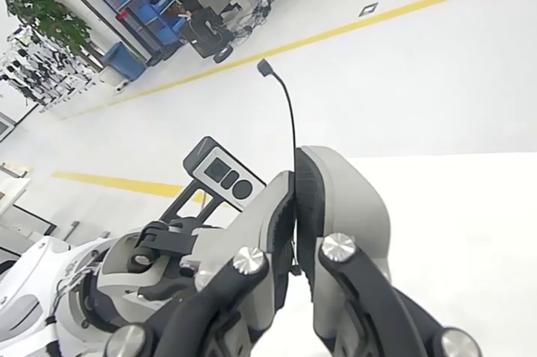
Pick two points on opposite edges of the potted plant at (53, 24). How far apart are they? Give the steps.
Actual size ≈ 55.4 cm
Endpoints: (45, 38), (65, 7)
Apparent size = √((65 − 45)² + (38 − 7)²) = 37 px
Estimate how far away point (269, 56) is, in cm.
292.9
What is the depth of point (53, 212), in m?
3.479
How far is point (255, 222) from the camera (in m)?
0.101
